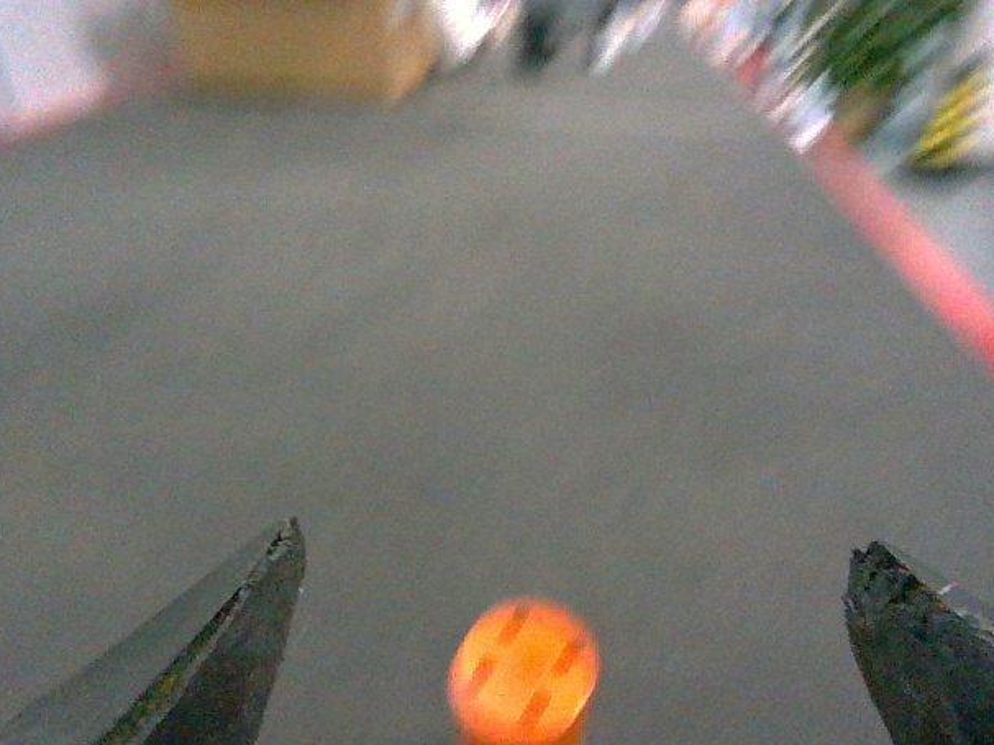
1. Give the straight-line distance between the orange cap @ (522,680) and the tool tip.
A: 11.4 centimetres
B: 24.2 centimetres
A
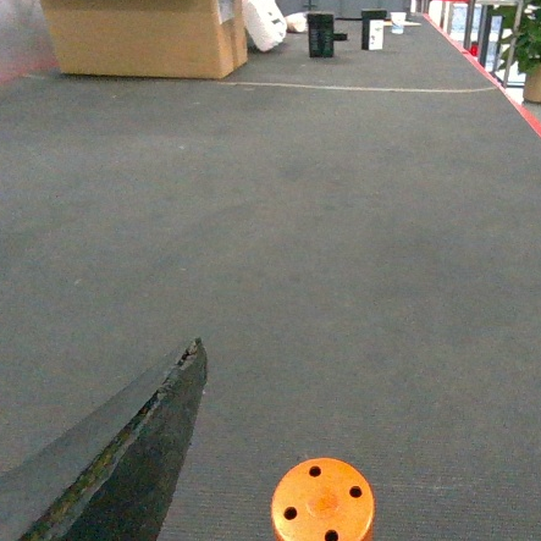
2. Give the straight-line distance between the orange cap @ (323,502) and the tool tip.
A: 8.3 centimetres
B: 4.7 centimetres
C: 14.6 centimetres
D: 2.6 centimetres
C
